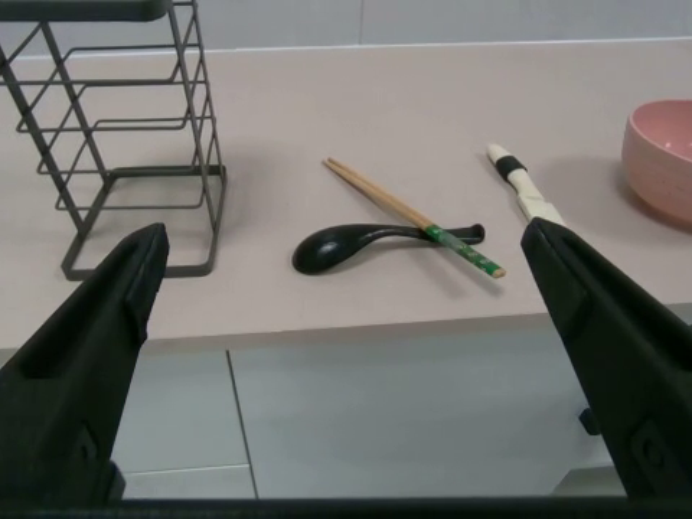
Operator: whether the spot at (160, 51) is farther from the viewer than the spoon at pixel (339, 250)
Robot: yep
Operator: whether the spot at (371, 225) is farther from the viewer than the spot at (232, 98)
Robot: nope
Operator: whether the spot at (413, 258) is farther from the viewer than the spot at (359, 51)
Robot: nope
Operator: whether the spot at (580, 160) is farther from the viewer than the spot at (29, 440)
Robot: yep
Operator: How far is the spoon at pixel (339, 250) away from the spot at (371, 225) in centimetres? Reply in plain English.
Robot: The spoon at pixel (339, 250) and the spot at (371, 225) sit about 3.3 cm from each other.
Operator: how far is the spot at (413, 258) from the spot at (29, 440) in real life
Measure in centimetres. Reply in plain English.
Robot: The estimated distance from the spot at (413, 258) to the spot at (29, 440) is 34.5 cm.
